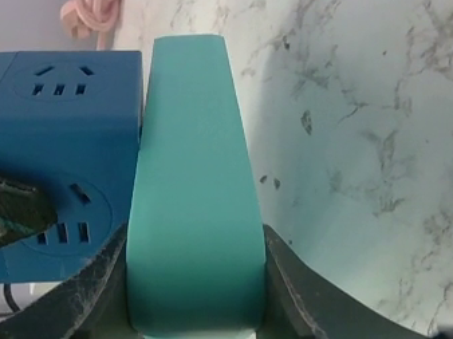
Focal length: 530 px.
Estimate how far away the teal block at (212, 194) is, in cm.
12.9
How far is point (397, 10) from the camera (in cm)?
17.2
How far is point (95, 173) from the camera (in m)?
0.15
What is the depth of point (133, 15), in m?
0.47
